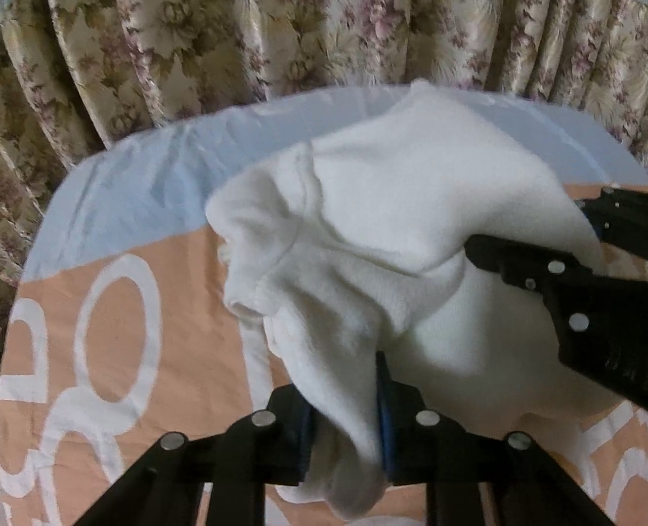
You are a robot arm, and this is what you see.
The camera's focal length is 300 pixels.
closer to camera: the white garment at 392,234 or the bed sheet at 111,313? the white garment
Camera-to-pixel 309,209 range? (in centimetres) 14.5 cm
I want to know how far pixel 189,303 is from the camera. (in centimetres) 21.0 cm
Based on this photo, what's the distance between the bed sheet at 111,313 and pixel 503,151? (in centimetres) 30.0 cm
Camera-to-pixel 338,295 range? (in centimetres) 11.1 cm
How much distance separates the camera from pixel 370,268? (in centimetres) 12.2 cm
